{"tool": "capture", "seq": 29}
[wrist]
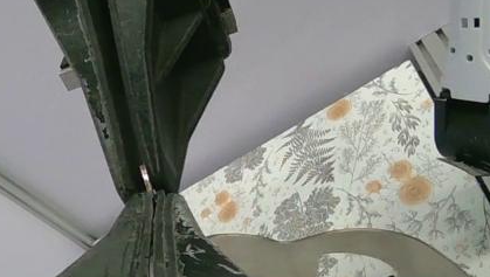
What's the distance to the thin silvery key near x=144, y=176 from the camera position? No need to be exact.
147 mm.
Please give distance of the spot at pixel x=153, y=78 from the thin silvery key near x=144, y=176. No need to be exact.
31 mm.
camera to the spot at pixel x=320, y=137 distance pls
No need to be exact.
803 mm.
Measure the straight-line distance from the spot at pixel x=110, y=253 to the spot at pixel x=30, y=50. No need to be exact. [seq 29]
761 mm.
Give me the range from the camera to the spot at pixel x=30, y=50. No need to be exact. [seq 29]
764 mm.
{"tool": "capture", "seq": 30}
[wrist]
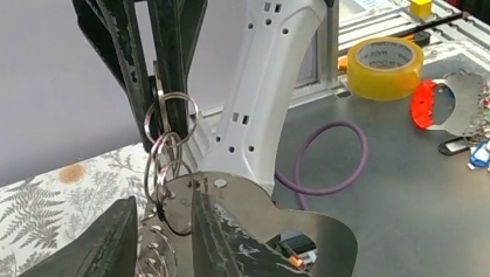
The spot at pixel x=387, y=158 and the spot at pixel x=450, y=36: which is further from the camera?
The spot at pixel x=450, y=36.
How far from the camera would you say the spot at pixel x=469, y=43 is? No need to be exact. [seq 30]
869 mm.
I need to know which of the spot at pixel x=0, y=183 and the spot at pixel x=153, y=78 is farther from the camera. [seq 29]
The spot at pixel x=0, y=183.
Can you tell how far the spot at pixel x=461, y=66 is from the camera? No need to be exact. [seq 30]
823 mm.
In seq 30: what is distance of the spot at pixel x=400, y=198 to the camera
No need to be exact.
635 mm.
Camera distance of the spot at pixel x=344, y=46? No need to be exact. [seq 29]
799 mm.
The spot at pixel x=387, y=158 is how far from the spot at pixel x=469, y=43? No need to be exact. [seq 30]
308 mm.
